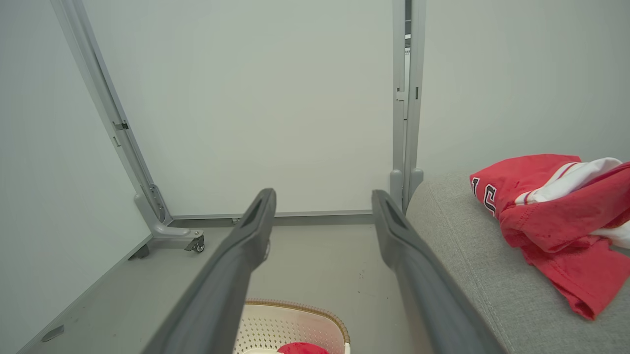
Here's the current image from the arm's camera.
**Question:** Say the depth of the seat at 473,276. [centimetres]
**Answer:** 29.8 cm.

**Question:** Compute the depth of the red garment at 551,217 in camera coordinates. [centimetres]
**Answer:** Roughly 23.6 cm.

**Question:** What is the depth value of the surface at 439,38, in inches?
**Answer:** Its depth is about 25.5 in.

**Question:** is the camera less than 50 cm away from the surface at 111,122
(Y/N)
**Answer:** N

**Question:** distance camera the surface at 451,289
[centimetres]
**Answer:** Around 6.3 cm.

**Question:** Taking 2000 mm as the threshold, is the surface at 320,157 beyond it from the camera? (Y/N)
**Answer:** N

